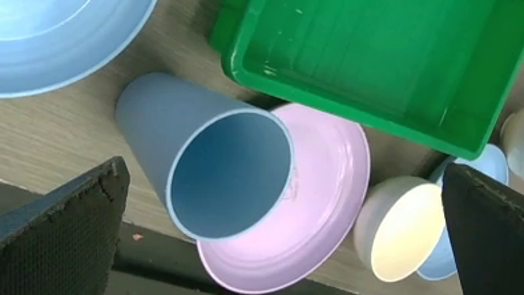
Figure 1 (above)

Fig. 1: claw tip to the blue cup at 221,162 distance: 23.2 cm
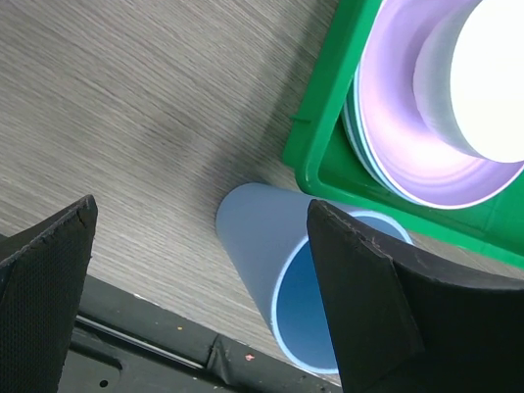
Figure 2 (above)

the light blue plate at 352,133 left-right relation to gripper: right
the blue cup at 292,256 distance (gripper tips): 5.4 cm
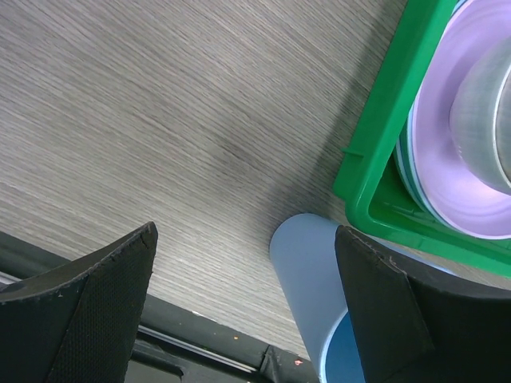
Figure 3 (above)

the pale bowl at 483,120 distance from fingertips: 16.1 cm
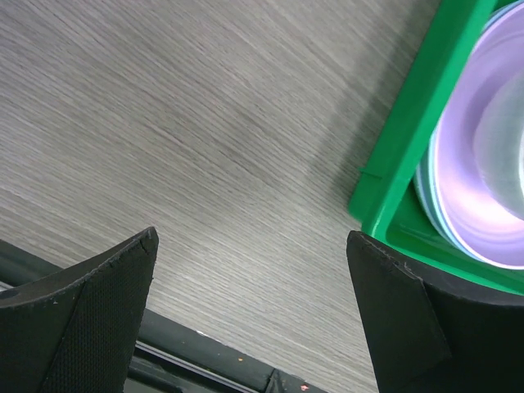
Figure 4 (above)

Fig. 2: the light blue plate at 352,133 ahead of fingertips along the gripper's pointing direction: 11.6 cm
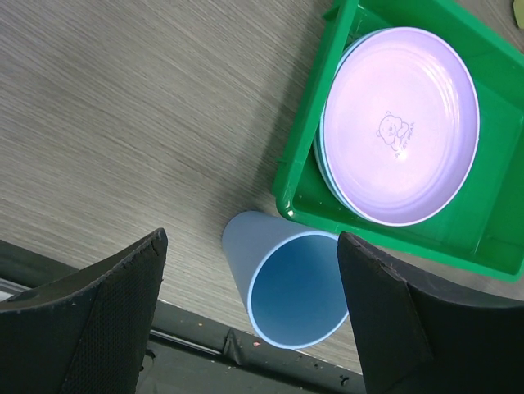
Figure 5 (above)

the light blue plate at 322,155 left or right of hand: right
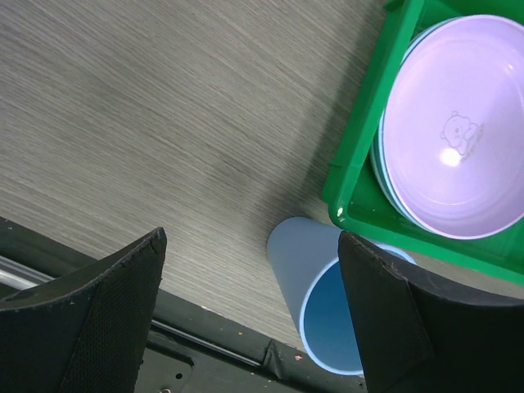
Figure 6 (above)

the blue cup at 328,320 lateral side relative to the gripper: right
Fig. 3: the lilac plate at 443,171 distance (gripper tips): 19.7 cm
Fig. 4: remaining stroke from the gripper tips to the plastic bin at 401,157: 6.3 cm
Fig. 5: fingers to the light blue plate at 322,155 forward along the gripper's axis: 14.2 cm
